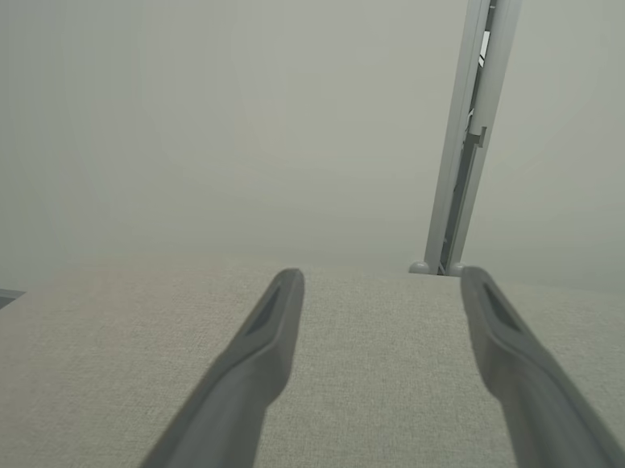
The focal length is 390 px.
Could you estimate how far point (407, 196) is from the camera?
0.698m

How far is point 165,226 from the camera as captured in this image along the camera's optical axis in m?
0.827

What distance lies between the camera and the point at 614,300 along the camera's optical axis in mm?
399

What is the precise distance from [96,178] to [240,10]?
41.3cm

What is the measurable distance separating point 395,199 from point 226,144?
31.0 cm

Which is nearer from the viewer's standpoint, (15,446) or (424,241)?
(15,446)

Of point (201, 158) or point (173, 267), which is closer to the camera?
point (173, 267)

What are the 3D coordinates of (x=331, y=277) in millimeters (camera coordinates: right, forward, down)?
(21, 441, 49)

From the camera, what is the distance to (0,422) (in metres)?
0.270

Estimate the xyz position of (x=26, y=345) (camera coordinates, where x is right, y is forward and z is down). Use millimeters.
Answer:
(-224, 346, 89)

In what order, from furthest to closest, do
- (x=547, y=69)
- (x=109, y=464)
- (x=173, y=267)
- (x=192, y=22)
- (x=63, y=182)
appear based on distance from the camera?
(x=63, y=182) → (x=192, y=22) → (x=547, y=69) → (x=173, y=267) → (x=109, y=464)

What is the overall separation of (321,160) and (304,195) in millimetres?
75

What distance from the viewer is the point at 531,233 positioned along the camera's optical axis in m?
0.686

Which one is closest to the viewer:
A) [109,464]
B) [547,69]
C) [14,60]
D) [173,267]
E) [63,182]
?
[109,464]

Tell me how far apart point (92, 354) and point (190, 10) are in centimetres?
54.4

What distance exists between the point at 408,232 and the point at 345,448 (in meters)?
0.536

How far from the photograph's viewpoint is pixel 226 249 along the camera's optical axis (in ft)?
2.685

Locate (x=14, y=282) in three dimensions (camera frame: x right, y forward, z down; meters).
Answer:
(-0.648, 0.970, 0.109)

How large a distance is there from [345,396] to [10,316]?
1.039 ft

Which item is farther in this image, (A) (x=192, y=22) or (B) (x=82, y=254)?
(B) (x=82, y=254)

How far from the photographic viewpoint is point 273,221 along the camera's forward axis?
77.3 centimetres

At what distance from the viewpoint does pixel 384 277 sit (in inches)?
17.47

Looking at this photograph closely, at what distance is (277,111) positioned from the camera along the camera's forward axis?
687mm
